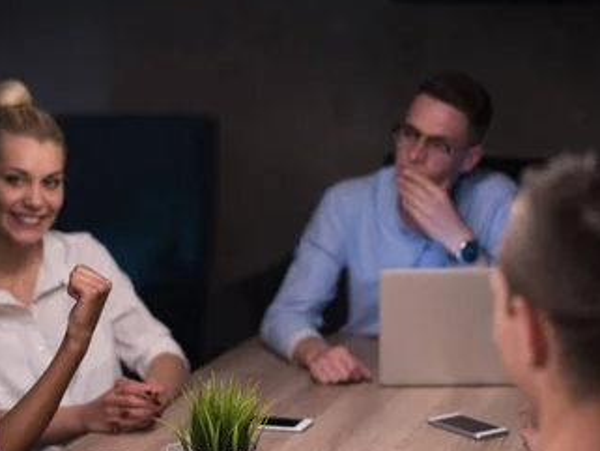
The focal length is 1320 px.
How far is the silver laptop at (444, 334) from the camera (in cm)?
262.5
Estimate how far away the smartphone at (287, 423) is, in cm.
234.5
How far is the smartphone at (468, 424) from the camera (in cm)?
233.8
